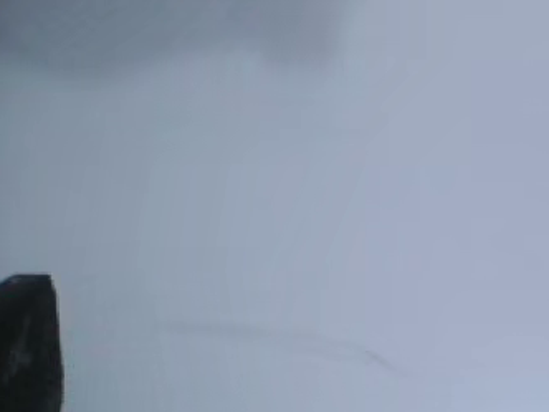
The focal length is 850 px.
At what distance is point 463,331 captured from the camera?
0.287 metres

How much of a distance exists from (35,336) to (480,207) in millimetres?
200

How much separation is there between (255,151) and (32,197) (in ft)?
0.253

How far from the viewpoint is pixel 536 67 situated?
0.292 m

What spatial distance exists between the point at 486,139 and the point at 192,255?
0.109 meters

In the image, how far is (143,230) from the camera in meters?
0.299

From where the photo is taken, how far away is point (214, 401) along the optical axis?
11.51 inches

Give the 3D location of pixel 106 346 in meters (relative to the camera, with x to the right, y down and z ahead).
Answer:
(-0.055, 0.046, 0.297)

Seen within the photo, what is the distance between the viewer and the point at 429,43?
295 millimetres

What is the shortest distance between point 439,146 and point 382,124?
0.83 inches

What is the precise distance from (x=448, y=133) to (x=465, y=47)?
32 mm

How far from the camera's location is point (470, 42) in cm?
29.4

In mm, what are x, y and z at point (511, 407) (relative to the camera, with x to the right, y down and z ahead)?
(79, 67, 284)

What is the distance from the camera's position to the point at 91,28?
31.0 centimetres

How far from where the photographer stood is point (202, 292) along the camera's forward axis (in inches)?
11.63

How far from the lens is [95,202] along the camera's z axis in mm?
302

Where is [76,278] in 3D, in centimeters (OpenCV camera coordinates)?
(-6.6, 2.4, 30.0)

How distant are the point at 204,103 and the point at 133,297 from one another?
70 mm
